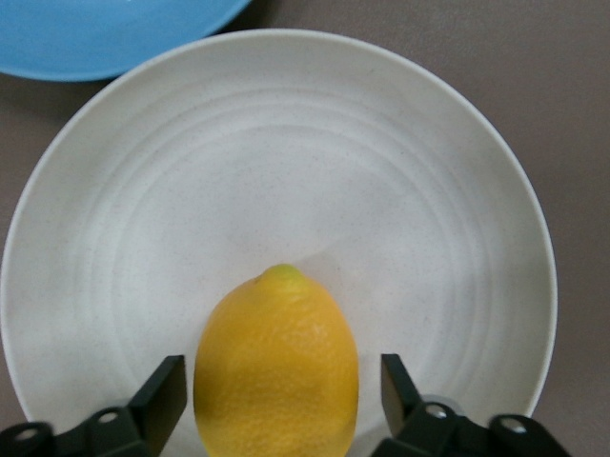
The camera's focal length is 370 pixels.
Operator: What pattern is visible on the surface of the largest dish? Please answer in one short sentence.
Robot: It has faint concentric rings.
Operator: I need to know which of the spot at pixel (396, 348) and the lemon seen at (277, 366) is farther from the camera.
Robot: spot at pixel (396, 348)
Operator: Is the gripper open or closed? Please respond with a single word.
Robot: Open
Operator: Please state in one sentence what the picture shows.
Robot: A yellow lemon rests on a white plate between two black gripper fingers, with part of a blue dish visible at the upper left on a grey-brown surface.
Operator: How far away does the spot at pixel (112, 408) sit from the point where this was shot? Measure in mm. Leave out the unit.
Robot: 110
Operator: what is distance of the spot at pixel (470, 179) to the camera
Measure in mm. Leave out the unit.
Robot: 156
